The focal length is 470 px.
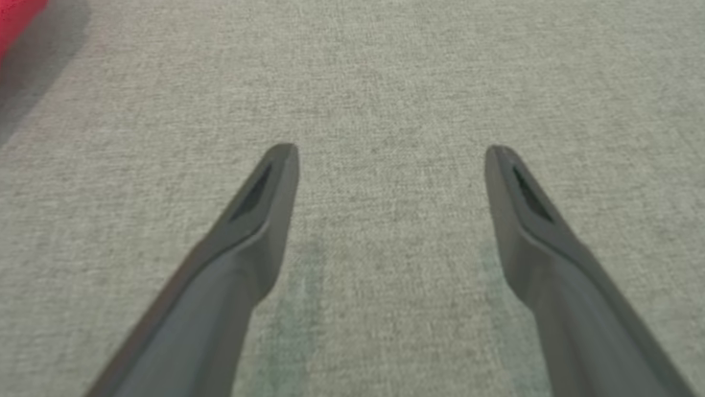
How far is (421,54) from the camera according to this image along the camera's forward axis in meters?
0.18

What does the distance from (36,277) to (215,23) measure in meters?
0.12

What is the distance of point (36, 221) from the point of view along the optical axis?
132mm

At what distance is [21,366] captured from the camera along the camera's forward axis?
10.9 centimetres

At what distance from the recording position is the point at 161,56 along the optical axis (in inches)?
7.16

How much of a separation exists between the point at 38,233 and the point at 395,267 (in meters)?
0.10

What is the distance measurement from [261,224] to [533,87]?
0.395ft

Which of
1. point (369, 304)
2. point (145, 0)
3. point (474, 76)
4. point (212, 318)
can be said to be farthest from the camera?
point (145, 0)

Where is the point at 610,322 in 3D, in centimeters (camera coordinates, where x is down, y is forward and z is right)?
(1.7, 6.4, 3.5)

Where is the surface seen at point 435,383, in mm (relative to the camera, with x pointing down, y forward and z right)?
(38, 103, 18)

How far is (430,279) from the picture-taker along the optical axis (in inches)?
4.60

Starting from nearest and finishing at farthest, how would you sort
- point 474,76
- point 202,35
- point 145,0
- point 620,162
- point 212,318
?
point 212,318 → point 620,162 → point 474,76 → point 202,35 → point 145,0

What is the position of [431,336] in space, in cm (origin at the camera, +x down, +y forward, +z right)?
(3.1, 10.9, 1.8)

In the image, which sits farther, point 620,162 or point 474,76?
point 474,76

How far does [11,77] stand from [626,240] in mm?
216

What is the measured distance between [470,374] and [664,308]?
0.05 metres

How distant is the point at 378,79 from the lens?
0.548 ft

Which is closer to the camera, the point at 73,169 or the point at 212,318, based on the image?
the point at 212,318

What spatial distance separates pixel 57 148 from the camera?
0.15 metres

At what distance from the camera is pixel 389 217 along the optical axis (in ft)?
0.42

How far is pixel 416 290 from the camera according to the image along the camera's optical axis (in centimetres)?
11.6

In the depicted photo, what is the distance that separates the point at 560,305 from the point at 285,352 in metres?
0.06

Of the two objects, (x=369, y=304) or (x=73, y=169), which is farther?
(x=73, y=169)
